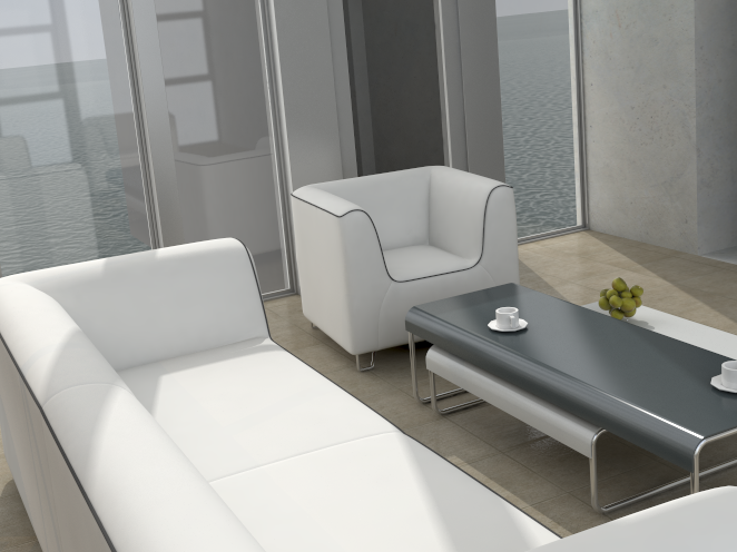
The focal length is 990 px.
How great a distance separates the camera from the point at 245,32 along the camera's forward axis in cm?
500

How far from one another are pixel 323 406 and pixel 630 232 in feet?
11.6

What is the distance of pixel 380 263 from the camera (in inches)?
161

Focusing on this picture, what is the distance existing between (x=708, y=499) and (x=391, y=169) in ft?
13.1

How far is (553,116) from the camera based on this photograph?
6006 mm

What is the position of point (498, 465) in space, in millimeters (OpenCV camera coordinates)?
(421, 617, 3281)

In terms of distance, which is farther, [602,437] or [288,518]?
[602,437]

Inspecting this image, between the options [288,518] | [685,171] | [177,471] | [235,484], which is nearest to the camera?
[177,471]

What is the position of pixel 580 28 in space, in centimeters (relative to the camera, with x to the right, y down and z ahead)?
(128, -149, 593)

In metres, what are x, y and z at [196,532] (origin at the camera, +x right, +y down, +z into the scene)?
(-0.27, 0.41, 1.58)

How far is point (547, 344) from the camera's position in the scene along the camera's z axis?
10.5ft

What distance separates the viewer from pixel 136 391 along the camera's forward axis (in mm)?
3108

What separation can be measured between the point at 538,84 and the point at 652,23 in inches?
30.2

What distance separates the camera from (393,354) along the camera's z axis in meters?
4.37

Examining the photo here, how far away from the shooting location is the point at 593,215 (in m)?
6.20

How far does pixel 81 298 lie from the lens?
10.8ft

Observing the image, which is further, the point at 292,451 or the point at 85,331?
the point at 85,331

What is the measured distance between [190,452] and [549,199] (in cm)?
393

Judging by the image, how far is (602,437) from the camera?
3.42 metres

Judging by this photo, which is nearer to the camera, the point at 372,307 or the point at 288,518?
the point at 288,518

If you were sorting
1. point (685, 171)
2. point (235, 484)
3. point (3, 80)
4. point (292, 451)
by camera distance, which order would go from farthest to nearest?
point (685, 171)
point (3, 80)
point (292, 451)
point (235, 484)

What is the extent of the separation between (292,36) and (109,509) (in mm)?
3663

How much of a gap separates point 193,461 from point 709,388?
1.42 meters
